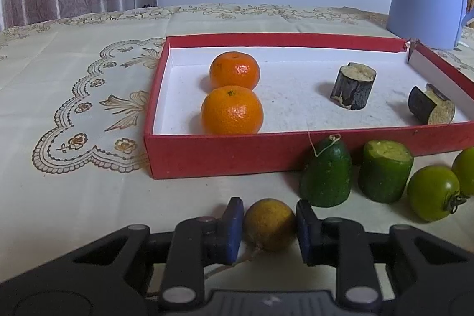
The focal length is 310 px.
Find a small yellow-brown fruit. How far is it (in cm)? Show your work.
Position in the image: (269, 222)
Endpoints: (249, 208), (292, 241)
Size in pixels = √((292 - 249)² + (241 - 208)²) = 54 px
Actual size ≈ 2.6 cm
Depth = focal length · actual size / size in pixels = 310 · 2.6 / 54 = 14.9 cm
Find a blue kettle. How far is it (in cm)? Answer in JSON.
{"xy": [427, 9], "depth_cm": 49.2}
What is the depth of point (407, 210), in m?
0.18
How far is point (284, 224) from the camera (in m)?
0.14
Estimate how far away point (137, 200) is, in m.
0.17
